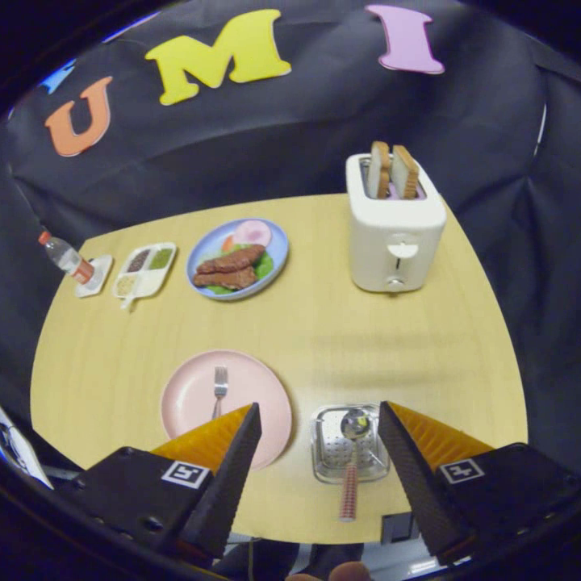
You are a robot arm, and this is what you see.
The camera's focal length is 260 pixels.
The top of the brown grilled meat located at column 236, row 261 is 4.2 cm above the table.
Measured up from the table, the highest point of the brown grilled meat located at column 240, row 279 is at 3.5 cm.
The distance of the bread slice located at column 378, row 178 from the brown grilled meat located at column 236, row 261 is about 27.8 cm.
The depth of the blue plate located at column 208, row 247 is 48.6 cm.
